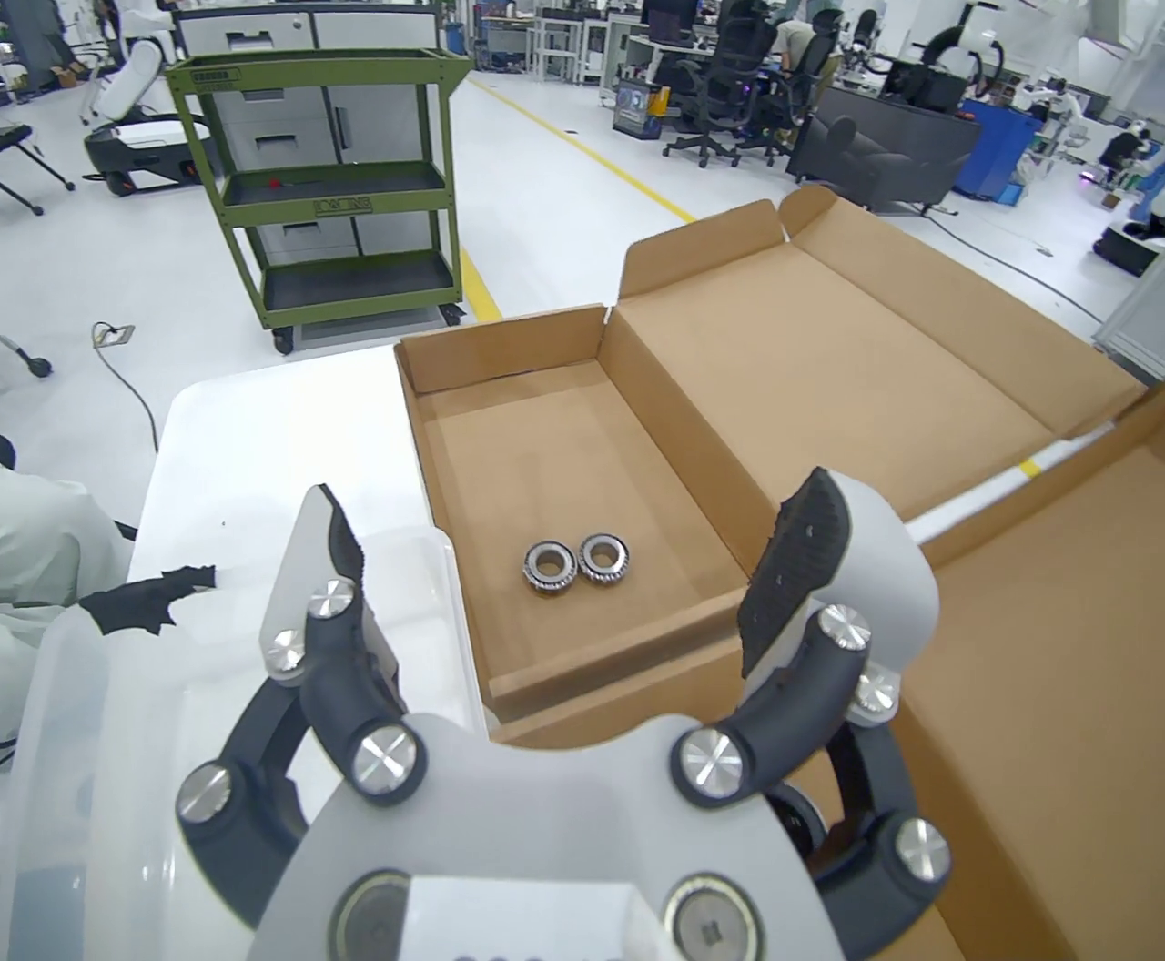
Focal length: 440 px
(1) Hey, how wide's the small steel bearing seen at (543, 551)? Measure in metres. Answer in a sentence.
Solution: Width-wise, the small steel bearing seen at (543, 551) comes in at 0.036m.
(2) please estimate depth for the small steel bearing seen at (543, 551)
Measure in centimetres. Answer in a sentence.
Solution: Relative to the camera, the small steel bearing seen at (543, 551) sits at a depth of 31.1cm.
